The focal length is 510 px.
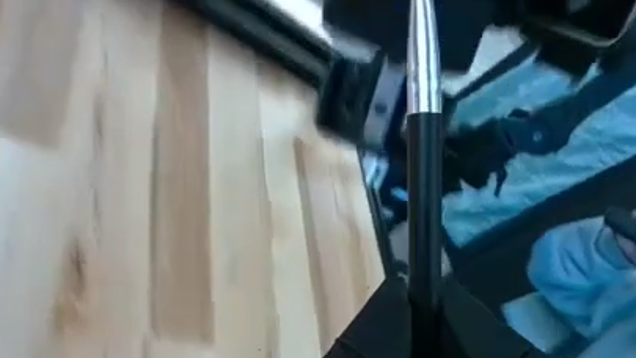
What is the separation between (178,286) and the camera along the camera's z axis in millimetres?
312

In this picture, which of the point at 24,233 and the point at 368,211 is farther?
the point at 368,211

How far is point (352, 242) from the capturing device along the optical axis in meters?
0.463

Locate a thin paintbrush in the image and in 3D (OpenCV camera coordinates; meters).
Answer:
(420,173), at (0.018, -0.001, 0.090)

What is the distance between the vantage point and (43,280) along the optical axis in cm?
26.2

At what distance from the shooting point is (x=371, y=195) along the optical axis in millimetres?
533

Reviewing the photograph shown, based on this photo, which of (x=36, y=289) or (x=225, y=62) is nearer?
(x=36, y=289)

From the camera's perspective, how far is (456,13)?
0.186 meters

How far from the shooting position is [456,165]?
0.725 meters

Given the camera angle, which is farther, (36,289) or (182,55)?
(182,55)

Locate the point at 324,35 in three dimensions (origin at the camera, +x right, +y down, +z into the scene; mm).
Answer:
(9, -167, 613)

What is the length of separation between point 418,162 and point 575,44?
14.1 cm

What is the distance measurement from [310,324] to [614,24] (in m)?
0.273

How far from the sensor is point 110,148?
13.28 inches

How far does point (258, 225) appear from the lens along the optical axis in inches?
15.38

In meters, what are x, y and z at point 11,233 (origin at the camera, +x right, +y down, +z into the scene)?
(-0.151, 0.028, 0.266)

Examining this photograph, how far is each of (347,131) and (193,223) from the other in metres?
0.160

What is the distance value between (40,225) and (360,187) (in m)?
0.312
